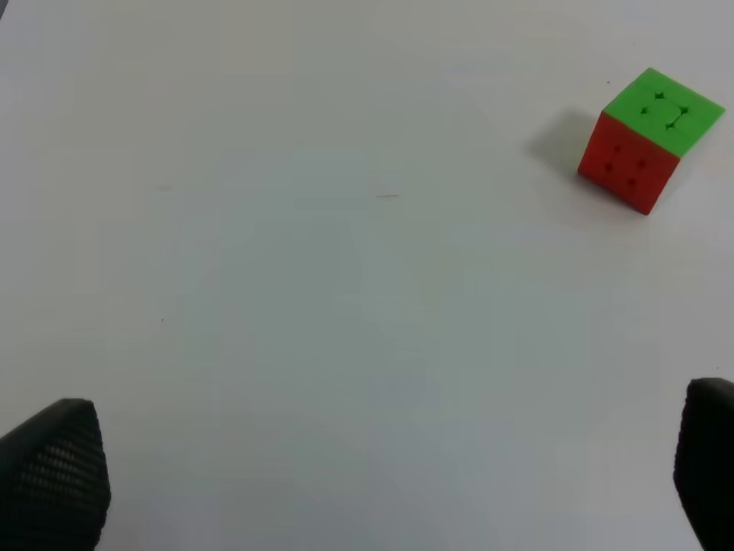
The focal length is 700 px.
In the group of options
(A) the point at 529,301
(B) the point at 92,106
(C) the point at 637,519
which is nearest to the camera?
(C) the point at 637,519

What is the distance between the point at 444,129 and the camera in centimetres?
48.4

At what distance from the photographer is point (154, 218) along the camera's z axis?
0.44 metres

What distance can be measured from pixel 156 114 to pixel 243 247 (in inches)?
5.19

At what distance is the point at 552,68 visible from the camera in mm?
519

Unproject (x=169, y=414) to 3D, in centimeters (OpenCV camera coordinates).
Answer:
(-10.6, 7.3, 37.0)

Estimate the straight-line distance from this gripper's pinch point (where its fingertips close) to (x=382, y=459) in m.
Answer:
0.25

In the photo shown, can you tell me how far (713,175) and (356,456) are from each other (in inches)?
11.87

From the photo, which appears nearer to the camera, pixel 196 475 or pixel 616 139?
pixel 196 475

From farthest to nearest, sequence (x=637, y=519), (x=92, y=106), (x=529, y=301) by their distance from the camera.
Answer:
1. (x=92, y=106)
2. (x=529, y=301)
3. (x=637, y=519)

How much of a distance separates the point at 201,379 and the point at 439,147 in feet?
0.72

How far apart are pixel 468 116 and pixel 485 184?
6.2cm

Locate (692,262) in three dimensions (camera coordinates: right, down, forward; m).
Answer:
(0.195, -0.009, 0.427)

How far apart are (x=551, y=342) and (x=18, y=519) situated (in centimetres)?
33.6

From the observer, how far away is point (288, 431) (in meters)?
0.37

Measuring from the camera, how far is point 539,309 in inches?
16.05

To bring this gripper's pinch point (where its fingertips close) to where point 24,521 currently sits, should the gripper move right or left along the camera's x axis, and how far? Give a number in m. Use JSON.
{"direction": "left", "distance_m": 0.051}

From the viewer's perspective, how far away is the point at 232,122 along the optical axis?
484 millimetres

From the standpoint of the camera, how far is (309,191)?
0.45 m

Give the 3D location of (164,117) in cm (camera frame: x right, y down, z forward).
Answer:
(-14.2, -11.0, 48.6)

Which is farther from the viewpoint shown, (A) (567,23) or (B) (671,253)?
(A) (567,23)

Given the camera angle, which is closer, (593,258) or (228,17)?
(593,258)

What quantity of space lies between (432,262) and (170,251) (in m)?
0.16

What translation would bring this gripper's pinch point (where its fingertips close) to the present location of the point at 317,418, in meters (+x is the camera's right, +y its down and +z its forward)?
(-0.032, 0.047, 0.249)

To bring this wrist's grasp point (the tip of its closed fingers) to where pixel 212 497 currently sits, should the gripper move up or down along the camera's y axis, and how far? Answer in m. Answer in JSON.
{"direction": "down", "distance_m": 0.081}

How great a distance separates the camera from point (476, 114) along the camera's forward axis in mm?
492

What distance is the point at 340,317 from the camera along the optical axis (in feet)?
1.32
